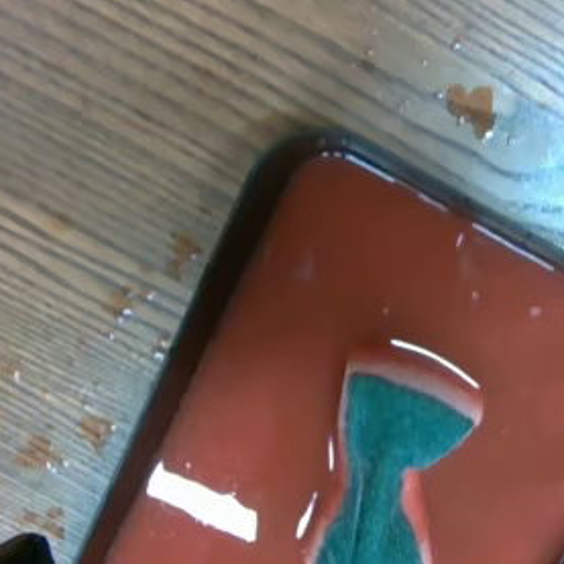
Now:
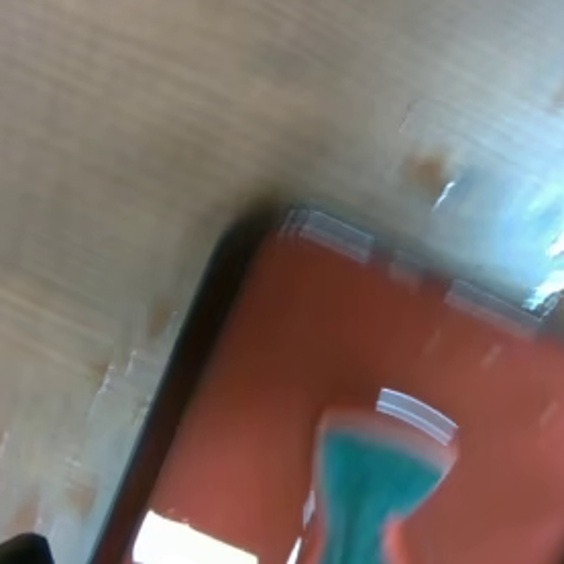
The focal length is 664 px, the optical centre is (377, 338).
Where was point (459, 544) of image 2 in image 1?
[480, 499]
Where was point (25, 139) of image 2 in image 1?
[47, 50]
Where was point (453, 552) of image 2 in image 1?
[473, 506]
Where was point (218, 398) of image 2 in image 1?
[241, 336]
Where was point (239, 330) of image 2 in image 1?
[266, 267]
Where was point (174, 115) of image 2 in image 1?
[207, 31]
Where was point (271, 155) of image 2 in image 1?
[309, 81]
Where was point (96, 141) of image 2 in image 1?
[123, 56]
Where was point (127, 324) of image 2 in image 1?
[149, 255]
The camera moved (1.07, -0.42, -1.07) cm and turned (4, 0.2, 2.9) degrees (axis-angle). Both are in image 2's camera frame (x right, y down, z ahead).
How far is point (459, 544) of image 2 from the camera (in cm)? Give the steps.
Same point in image 1: (480, 499)
Lens distortion: small
Corrected for the turn = (480, 499) rotated by (-4, -0.2, -2.9) degrees = (489, 543)
Parallax in x = 489 - 459 = 30 px
Pixels from centre = 489 - 377 = 112 px
Depth = (focal length × move right - pixels from centre × move ahead) / parallax = (664 × 1.07 - 112 × (-1.07)) / 30 = (710.48 - (-119.84)) / 30 = 830.32 / 30 = 27.7 cm
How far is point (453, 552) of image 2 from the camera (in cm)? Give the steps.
Same point in image 1: (473, 506)
Lens distortion: small
Corrected for the turn = (473, 506) rotated by (-4, -0.2, -2.9) degrees = (482, 551)
Parallax in x = 482 - 453 = 29 px
Pixels from centre = 482 - 377 = 105 px
Depth = (focal length × move right - pixels from centre × move ahead) / parallax = (664 × 1.07 - 105 × (-1.07)) / 29 = (710.48 - (-112.35)) / 29 = 822.83 / 29 = 28.4 cm
